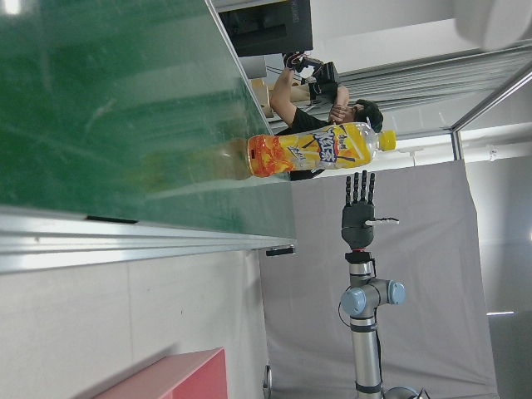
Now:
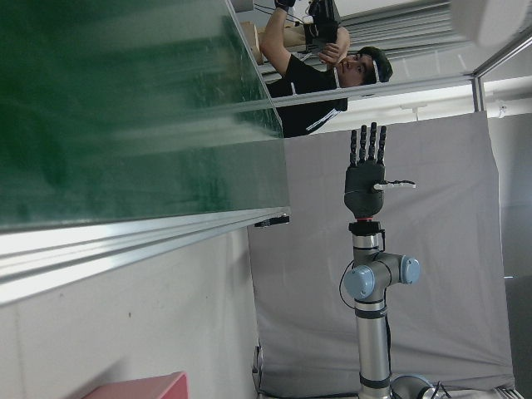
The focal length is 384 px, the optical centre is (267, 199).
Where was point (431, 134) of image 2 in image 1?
[417, 178]
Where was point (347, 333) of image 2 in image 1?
[347, 354]
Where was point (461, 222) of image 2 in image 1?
[446, 255]
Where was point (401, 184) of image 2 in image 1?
[387, 220]
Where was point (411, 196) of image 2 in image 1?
[402, 231]
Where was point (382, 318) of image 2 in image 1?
[373, 332]
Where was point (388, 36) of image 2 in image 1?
[386, 90]
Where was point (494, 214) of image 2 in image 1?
[474, 248]
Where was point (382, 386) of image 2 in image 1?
[374, 391]
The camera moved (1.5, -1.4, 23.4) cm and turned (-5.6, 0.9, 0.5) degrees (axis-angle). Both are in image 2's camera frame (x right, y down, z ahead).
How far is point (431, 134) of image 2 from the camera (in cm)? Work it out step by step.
Match in image 1: (417, 178)
Lens distortion: small
With the camera's turn undone = (417, 178) rotated by (5.6, -0.9, -0.5) degrees = (411, 139)
Shift in x = 411 - 431 = -20 px
Pixels from centre = 411 - 267 = 144 px
Depth = (focal length * move right - pixels from centre * move ahead) / shift = (384 * 1.5 - 144 * 23.4) / (-20) = (576 - 3369.6) / (-20) = -2793.6 / (-20) = 139.7 cm
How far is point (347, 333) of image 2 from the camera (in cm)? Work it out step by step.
Match in image 1: (347, 354)
Lens distortion: small
With the camera's turn undone = (347, 354) rotated by (5.6, -0.9, -0.5) degrees = (339, 311)
Shift in y = 311 - 333 = -22 px
Pixels from centre = 311 - 199 = 112 px
Depth = (focal length * move down - pixels from centre * move ahead) / shift = (384 * (-1.4) - 112 * 23.4) / (-22) = (-537.6 - 2620.8) / (-22) = -3158.4 / (-22) = 143.6 cm
